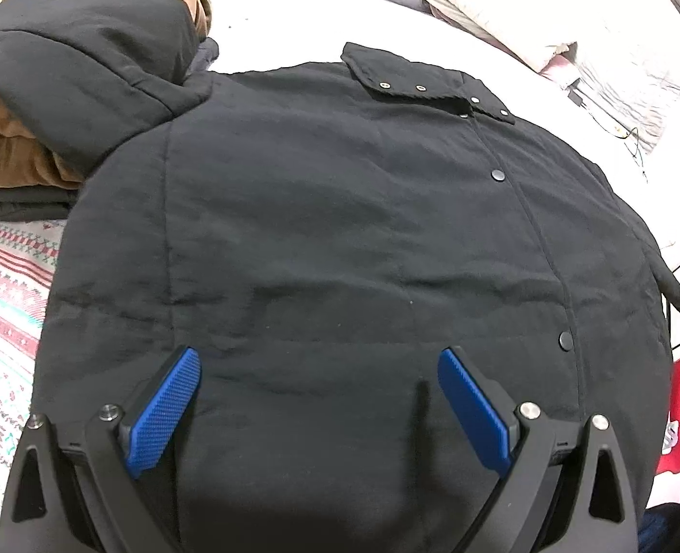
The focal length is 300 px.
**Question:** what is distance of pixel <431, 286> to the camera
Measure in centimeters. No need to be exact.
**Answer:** It's about 15 centimeters away.

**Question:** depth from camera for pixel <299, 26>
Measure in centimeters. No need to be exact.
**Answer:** About 52 centimeters from the camera.

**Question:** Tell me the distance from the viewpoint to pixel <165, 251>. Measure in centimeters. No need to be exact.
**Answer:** Looks like 13 centimeters.

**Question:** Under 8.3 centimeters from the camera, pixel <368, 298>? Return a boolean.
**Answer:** false

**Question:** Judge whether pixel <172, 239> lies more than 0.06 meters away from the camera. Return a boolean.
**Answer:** true

